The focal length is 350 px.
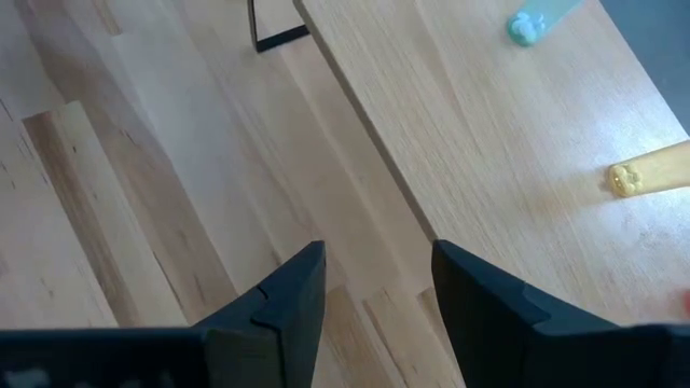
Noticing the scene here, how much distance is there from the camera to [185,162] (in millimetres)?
304

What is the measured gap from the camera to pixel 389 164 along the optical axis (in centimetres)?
19.1

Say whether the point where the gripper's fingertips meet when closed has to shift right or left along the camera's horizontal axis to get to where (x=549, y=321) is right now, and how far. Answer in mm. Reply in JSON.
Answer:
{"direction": "right", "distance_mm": 23}

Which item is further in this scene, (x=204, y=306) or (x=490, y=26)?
(x=204, y=306)

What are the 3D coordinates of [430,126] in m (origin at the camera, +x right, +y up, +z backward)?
(0.044, 0.039, -0.196)

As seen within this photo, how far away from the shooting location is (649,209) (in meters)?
0.219

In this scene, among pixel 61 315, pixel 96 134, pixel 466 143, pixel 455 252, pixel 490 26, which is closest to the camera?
pixel 455 252

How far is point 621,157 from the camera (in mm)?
222

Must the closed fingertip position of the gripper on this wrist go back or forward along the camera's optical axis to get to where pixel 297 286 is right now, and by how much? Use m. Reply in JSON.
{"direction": "back", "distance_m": 0.036}

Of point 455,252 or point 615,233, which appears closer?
point 455,252

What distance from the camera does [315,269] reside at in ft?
0.275

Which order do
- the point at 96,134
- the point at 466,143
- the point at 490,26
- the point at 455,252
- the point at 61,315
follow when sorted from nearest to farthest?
the point at 455,252 → the point at 466,143 → the point at 490,26 → the point at 61,315 → the point at 96,134

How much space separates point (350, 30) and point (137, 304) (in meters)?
0.259

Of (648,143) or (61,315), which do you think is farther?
(61,315)

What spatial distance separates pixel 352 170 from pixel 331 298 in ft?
0.390

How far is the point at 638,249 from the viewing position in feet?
0.691

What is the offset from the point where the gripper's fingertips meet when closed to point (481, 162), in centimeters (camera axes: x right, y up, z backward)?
(6.3, 3.7, -8.9)

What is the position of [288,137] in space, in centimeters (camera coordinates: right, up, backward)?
(-5.9, 5.5, -32.9)

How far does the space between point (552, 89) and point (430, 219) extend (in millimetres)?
123

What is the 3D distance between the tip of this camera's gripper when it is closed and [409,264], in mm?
230

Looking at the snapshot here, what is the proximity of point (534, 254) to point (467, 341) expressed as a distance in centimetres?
13.4

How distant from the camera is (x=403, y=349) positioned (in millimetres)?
313

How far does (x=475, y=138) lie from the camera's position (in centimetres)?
20.1

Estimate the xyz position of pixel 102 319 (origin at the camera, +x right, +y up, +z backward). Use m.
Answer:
(-0.193, -0.096, -0.267)

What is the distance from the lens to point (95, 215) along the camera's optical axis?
28.1 cm

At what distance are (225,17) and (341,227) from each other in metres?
0.235

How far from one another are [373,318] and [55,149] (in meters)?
0.304
